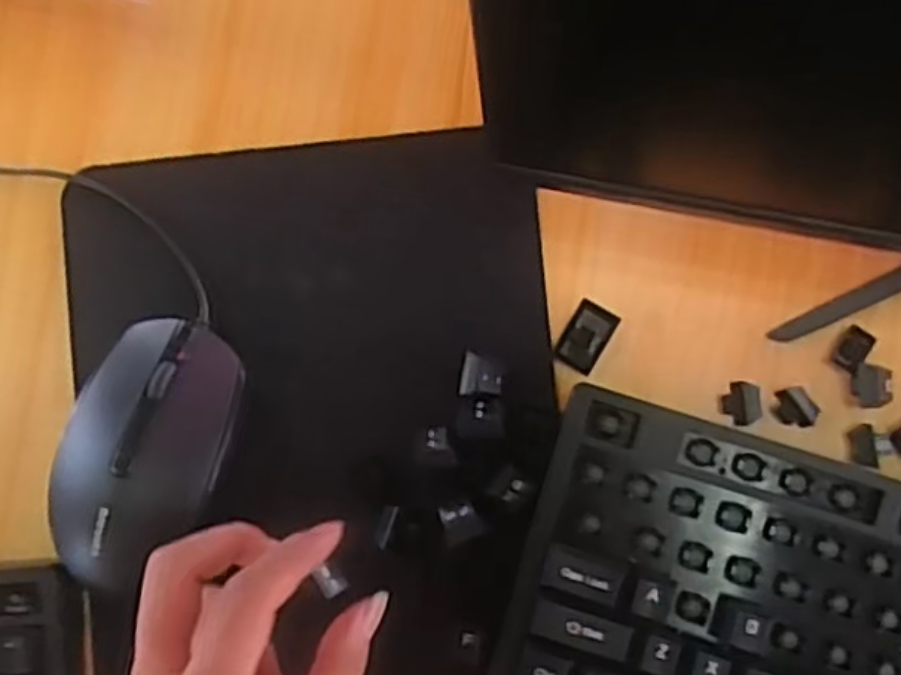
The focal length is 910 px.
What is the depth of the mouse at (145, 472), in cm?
35.7
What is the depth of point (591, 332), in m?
0.362
